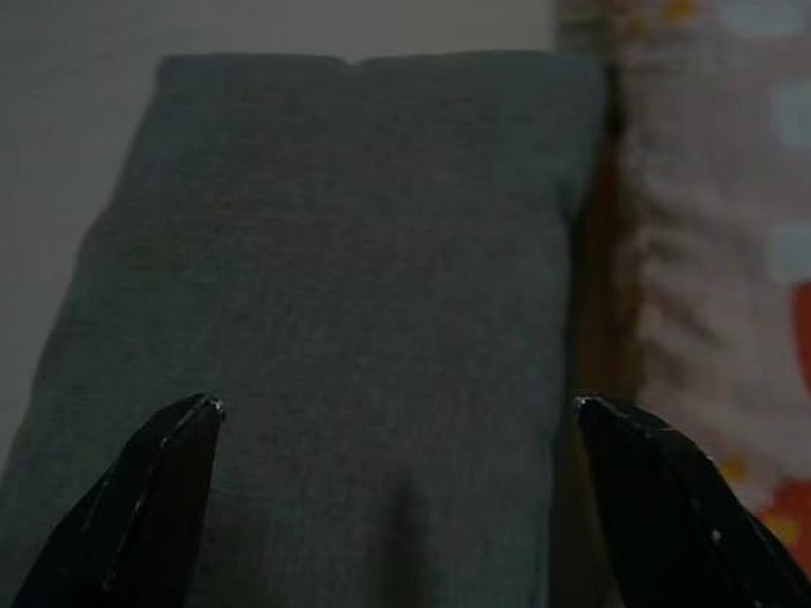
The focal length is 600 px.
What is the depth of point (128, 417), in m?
0.233
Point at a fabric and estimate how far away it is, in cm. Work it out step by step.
Pixel: (326, 248)
Edges: (45, 354), (557, 415)
Apparent span = √((557 − 45)² + (415 − 354)²) = 516 px
Real span ≈ 21.9 cm
Depth = focal length × real span ÷ apparent span = 600 × 21.9 ÷ 516 = 25.5 cm
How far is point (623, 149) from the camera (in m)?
0.296
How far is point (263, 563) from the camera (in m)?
0.206
